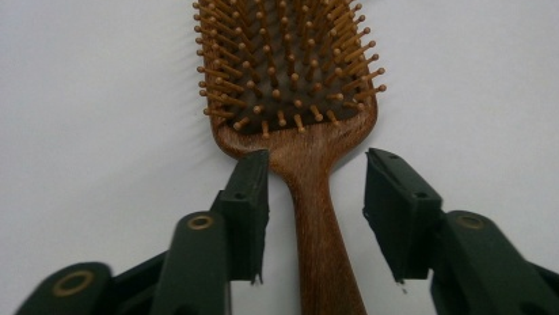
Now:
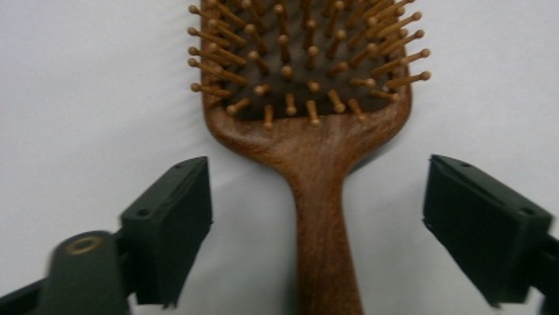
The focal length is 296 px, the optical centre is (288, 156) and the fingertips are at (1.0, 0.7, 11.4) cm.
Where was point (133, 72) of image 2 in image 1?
[151, 105]
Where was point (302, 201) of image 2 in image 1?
[297, 193]
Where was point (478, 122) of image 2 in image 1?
[434, 122]
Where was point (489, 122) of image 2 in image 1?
[443, 120]
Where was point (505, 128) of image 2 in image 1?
[456, 124]
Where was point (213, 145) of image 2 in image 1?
[221, 158]
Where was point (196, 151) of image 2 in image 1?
[207, 164]
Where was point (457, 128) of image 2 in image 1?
[418, 127]
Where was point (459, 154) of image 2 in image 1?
[419, 148]
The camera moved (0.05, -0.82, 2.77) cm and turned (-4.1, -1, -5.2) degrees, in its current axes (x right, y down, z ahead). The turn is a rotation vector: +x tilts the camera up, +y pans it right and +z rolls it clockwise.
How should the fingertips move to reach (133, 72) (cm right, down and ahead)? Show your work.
Same point in image 1: (151, 105)
Lens distortion: small
Without the rotation = (151, 105) rotated by (4.1, 1, 5.2) degrees = (161, 71)
Disparity in x = 161 - 133 = 28 px
Pixels from centre = 161 - 288 = -127 px
Depth = (focal length × move right - pixels from centre × move ahead) / disparity = (296 × 0.05 - (-127) × 2.77) / 28 = (14.8 - (-351.79)) / 28 = 366.59 / 28 = 13.1 cm
Right of the camera = (x - centre x) × depth / focal length = (133 - 288) × 13.1 / 296 = -6.9 cm
Down from the camera = (y - centre y) × depth / focal length = (72 - 156) × 13.1 / 296 = -3.7 cm
From the fingertips = (right, down, depth) - fingertips = (-6.9, -3.7, 13.1) - (1.0, 0.7, 11.4) = (-7.9, -4.4, 1.7) cm
Between the fingers? no
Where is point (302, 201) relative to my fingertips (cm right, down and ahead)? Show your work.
Same point in image 1: (297, 193)
Lens distortion: small
Without the rotation = (297, 193) rotated by (4.1, 1, 5.2) degrees = (300, 173)
Disparity in y = 173 - 201 = -28 px
Pixels from centre = 173 - 156 = 17 px
Depth = (focal length × move down - pixels from centre × move ahead) / disparity = (296 × (-0.82) - 17 × 2.77) / (-28) = (-242.72 - 47.09) / (-28) = -289.81 / (-28) = 10.4 cm
Right of the camera = (x - centre x) × depth / focal length = (302 - 288) × 10.4 / 296 = 0.5 cm
Down from the camera = (y - centre y) × depth / focal length = (201 - 156) × 10.4 / 296 = 1.6 cm
From the fingertips = (right, down, depth) - fingertips = (0.5, 1.6, 10.4) - (1.0, 0.7, 11.4) = (-0.5, 0.9, -1.0) cm
Between the fingers? yes
